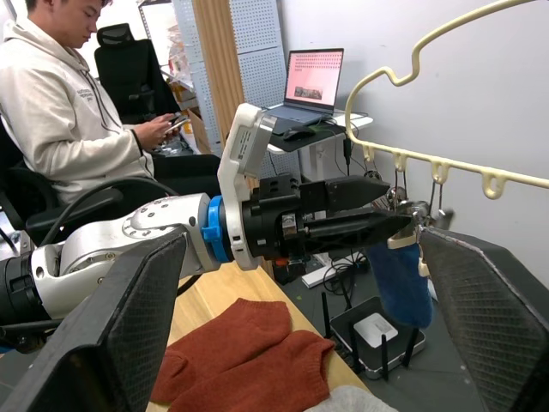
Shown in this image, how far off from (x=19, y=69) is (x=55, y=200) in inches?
13.38

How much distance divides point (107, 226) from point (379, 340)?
100.0 centimetres

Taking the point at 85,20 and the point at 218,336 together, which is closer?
the point at 218,336

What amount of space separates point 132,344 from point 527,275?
83 mm

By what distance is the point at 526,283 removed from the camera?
67 millimetres

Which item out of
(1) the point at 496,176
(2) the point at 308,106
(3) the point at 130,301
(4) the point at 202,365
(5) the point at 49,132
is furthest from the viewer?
(2) the point at 308,106

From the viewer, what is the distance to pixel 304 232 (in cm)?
22.7

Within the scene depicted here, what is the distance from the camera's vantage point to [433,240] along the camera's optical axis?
0.10 m

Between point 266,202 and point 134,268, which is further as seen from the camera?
point 266,202

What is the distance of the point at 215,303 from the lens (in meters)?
0.47

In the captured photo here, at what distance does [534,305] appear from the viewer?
0.204ft

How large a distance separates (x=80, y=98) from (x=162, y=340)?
3.339 ft

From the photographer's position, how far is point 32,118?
2.747ft

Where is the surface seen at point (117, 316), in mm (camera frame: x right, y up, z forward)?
(-30, -21, 62)

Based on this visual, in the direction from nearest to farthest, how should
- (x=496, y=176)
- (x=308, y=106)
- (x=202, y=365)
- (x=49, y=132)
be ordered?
(x=496, y=176) < (x=202, y=365) < (x=49, y=132) < (x=308, y=106)

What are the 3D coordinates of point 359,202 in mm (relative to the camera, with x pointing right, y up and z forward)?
(68, 0, 266)

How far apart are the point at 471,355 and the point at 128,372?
3.02 inches

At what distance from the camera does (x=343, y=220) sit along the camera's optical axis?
23.0 cm

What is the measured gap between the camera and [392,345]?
101.6 centimetres

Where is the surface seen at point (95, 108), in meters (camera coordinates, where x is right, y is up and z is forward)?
(-0.516, 0.274, 0.956)

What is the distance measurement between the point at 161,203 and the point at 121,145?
0.78 meters

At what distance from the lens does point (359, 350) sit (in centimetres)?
101.1

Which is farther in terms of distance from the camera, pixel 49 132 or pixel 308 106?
pixel 308 106
